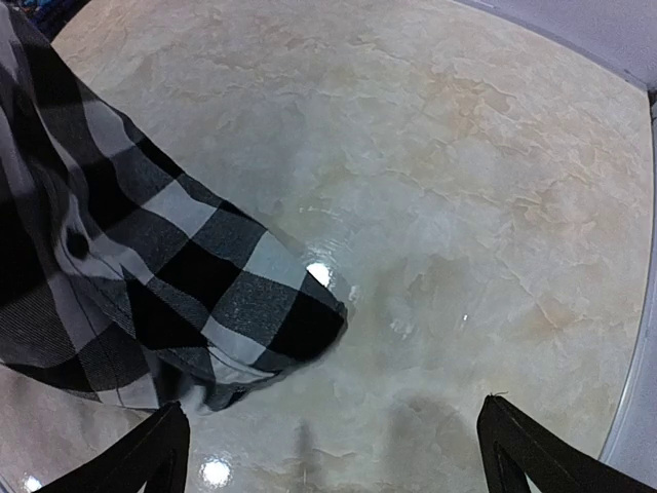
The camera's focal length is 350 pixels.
> I'm checking: the spot at pixel (x=519, y=80) further than 37 cm from the camera?
nope
> Report the depth value at the spot at pixel (x=50, y=410). Roughly is fine. Tell me briefly.
22 cm from the camera.
> Estimate depth: the spot at pixel (x=602, y=41). Roughly is fine. Tell me briefly.
I'd estimate 28 cm.
> Using depth, how far is the spot at pixel (x=50, y=410) from the spot at pixel (x=519, y=80)? Roughly is fine. Tell me briefly.
approx 54 cm
> The spot at pixel (x=462, y=301) is how far from the camera? Roughly is fine. Tell me briefly.
Maybe 23 cm.
> Distance of the spot at pixel (x=319, y=130) from camera < 60 cm?
yep
> Give me the depth of the spot at pixel (x=369, y=252). Roughly is fine. Tell me briefly.
Somewhere near 24 cm.
> How much is the distance from the spot at pixel (x=602, y=41) to the spot at pixel (x=369, y=252)? Roughly is fine. Tell me briefly.
They're about 39 cm apart.
